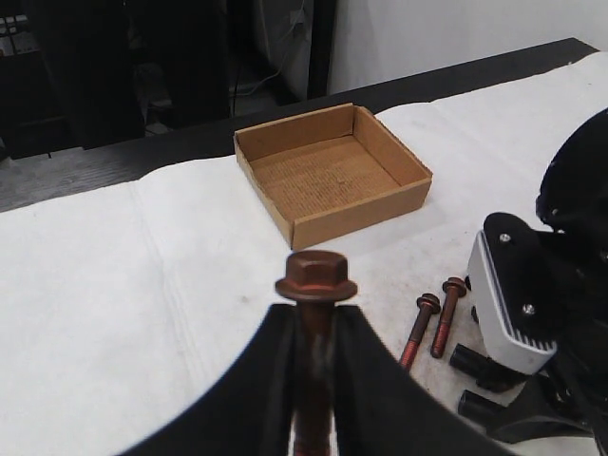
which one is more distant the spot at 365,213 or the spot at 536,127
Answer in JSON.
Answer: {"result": "spot at 536,127"}
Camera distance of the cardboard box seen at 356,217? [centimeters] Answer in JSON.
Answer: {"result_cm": 44.3}
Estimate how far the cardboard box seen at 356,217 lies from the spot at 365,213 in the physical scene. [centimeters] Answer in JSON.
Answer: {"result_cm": 1.0}
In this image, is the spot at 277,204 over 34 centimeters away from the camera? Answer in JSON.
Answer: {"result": true}
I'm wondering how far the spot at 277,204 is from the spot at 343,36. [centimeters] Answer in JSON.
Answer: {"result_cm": 110.0}
